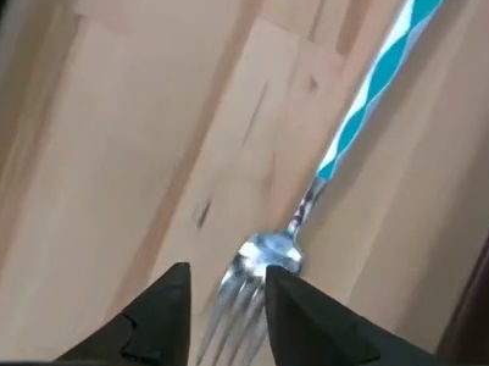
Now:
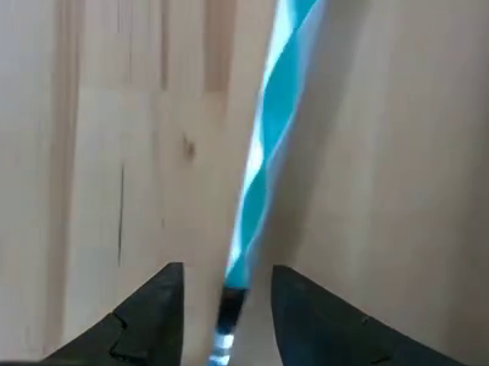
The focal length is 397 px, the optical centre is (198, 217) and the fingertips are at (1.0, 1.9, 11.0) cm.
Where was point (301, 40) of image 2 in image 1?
[412, 35]
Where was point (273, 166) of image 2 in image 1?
[370, 108]
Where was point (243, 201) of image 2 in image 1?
[342, 127]
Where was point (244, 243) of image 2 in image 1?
[337, 153]
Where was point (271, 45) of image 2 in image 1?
[391, 30]
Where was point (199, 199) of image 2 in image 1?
[309, 122]
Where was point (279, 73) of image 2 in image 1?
[392, 52]
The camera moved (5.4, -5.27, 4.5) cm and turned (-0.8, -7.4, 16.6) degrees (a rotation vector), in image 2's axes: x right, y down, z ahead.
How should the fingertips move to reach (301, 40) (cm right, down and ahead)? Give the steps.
Same point in image 1: (412, 35)
Lens distortion: small
Corrected for the turn = (412, 35) rotated by (0.8, 7.4, -16.6) degrees = (415, -51)
Shift in x = 415 − 301 = 114 px
Pixels from centre = 415 − 198 = 217 px
Depth = (focal length × move right − pixels from centre × move ahead) ÷ shift = (397 × 5.4 − 217 × 4.5) ÷ 114 = (2143.8 − 976.5) ÷ 114 = 1167.3 ÷ 114 = 10.2 cm
Right of the camera = (x − centre x) × depth ÷ focal length = (301 − 198) × 10.2 ÷ 397 = 2.6 cm
Down from the camera = (y − centre y) × depth ÷ focal length = (40 − 217) × 10.2 ÷ 397 = -4.5 cm
From the fingertips = (right, down, depth) − fingertips = (2.6, -4.5, 10.2) − (1.0, 1.9, 11.0) = (1.6, -6.4, -0.8) cm
If I closed now, would that point be between the fingertips? no
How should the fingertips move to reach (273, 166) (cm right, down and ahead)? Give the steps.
Same point in image 1: (370, 108)
Lens distortion: small
Corrected for the turn = (370, 108) rotated by (0.8, 7.4, -16.6) degrees = (392, 40)
Shift in y = 40 − 166 = -126 px
Pixels from centre = 40 − 217 = -177 px
Depth = (focal length × move down − pixels from centre × move ahead) ÷ shift = (397 × (-5.27) − (-177) × 4.5) ÷ (-126) = (-2092.19 − (-796.5)) ÷ (-126) = -1295.69 ÷ (-126) = 10.3 cm
Right of the camera = (x − centre x) × depth ÷ focal length = (273 − 198) × 10.3 ÷ 397 = 1.9 cm
Down from the camera = (y − centre y) × depth ÷ focal length = (166 − 217) × 10.3 ÷ 397 = -1.3 cm
From the fingertips = (right, down, depth) − fingertips = (1.9, -1.3, 10.3) − (1.0, 1.9, 11.0) = (0.9, -3.2, -0.7) cm
If I closed now, would that point be between the fingertips? no
